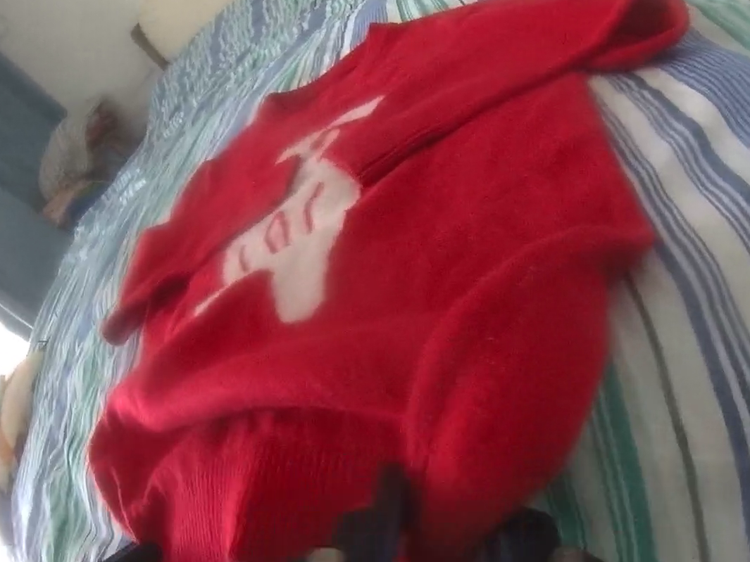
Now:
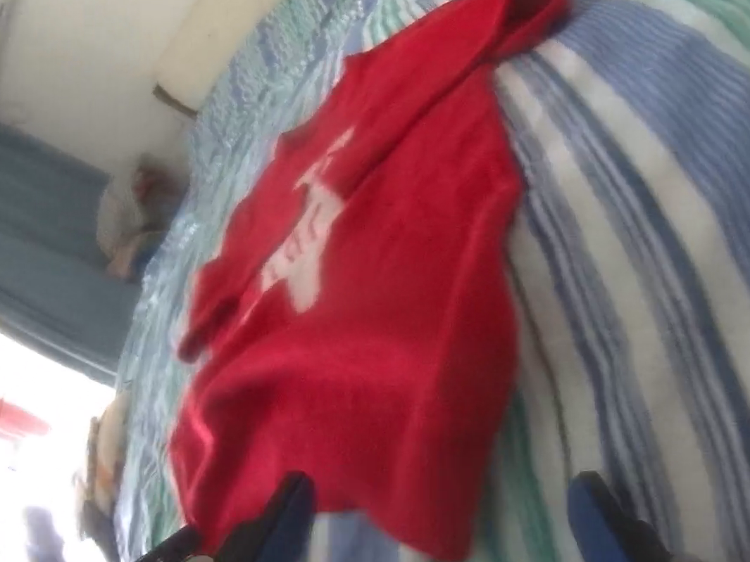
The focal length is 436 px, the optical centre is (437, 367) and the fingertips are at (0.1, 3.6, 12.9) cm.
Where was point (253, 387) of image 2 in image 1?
[208, 396]
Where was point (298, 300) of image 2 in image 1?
[286, 303]
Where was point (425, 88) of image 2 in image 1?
[496, 76]
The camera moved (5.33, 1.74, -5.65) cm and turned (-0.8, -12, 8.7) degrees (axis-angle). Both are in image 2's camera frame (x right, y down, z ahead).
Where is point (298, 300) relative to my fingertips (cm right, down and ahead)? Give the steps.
Same point in image 1: (286, 303)
Lens distortion: small
With the camera's turn undone = (286, 303) rotated by (0.8, 12, -8.7) degrees = (374, 316)
Parallax in x = 374 - 298 = 76 px
Pixels from centre = 374 - 437 = -63 px
Depth = (focal length × move right - pixels from centre × move ahead) / parallax = (436 × 5.33 - (-63) × (-5.65)) / 76 = (2323.88 - 355.95) / 76 = 1967.93 / 76 = 25.9 cm
Right of the camera ≈ -8.6 cm
Down from the camera ≈ -4.1 cm
Offset = (right, down, depth) - fingertips = (-8.6, -4.1, 25.9) - (0.1, 3.6, 12.9) = (-8.7, -7.7, 13.0) cm
Between the fingers? no
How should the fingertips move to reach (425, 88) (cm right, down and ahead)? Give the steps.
Same point in image 1: (496, 76)
Lens distortion: noticeable, but triangulation still works here
With the camera's turn undone = (496, 76) rotated by (0.8, 12, -8.7) degrees = (545, 42)
Parallax in x = 545 - 425 = 120 px
Pixels from centre = 545 - 437 = 108 px
Depth = (focal length × move right - pixels from centre × move ahead) / parallax = (436 × 5.33 - 108 × (-5.65)) / 120 = (2323.88 - (-610.2)) / 120 = 2934.08 / 120 = 24.5 cm
Right of the camera ≈ -0.8 cm
Down from the camera ≈ -18.5 cm
Offset = (right, down, depth) - fingertips = (-0.8, -18.5, 24.5) - (0.1, 3.6, 12.9) = (-0.9, -22.1, 11.6) cm
Between the fingers? no
